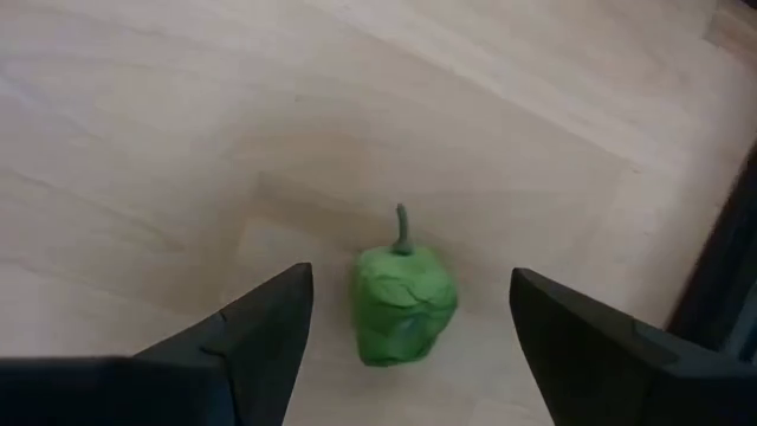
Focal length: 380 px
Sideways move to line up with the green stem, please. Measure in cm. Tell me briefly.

It's 0.5 cm to the left.

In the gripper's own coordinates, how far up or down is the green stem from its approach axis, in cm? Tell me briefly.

Approximately 0.8 cm up.

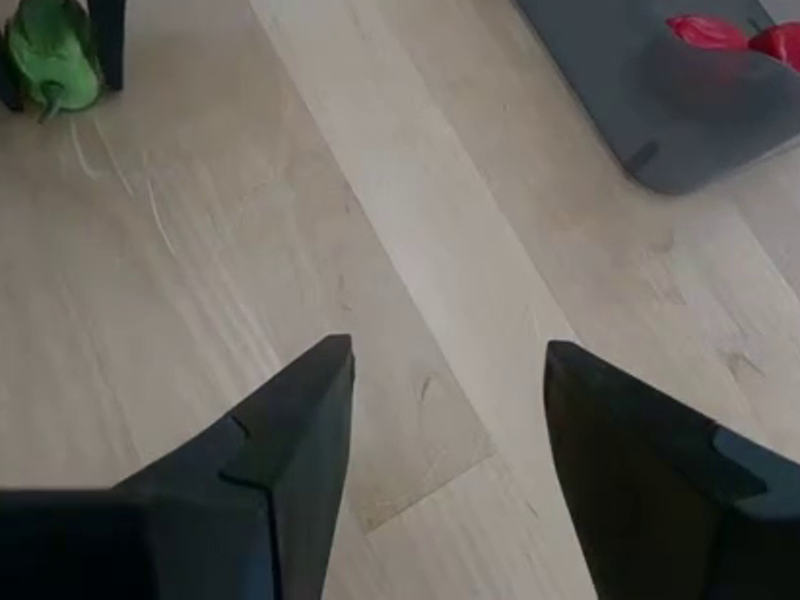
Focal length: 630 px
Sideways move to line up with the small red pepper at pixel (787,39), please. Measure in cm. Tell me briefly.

It's 14.7 cm to the right.

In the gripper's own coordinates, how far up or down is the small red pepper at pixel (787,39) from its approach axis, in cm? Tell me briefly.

Approximately 4.8 cm up.

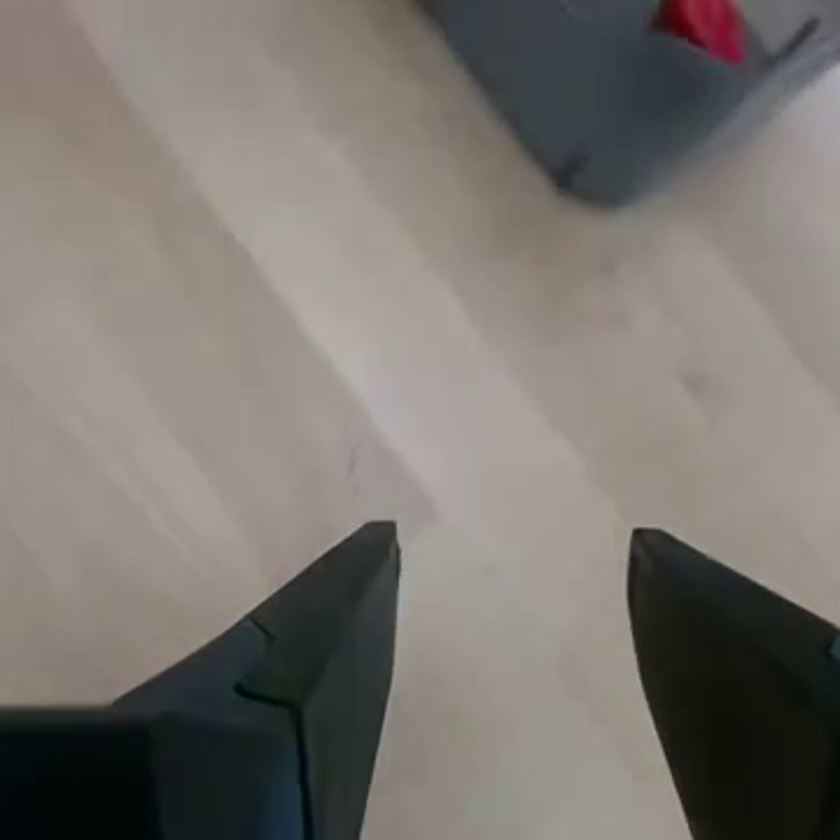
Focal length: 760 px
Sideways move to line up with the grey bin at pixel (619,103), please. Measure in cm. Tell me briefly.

It's 3.7 cm to the right.

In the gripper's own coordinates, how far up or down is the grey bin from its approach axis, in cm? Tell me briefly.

Approximately 6.5 cm up.

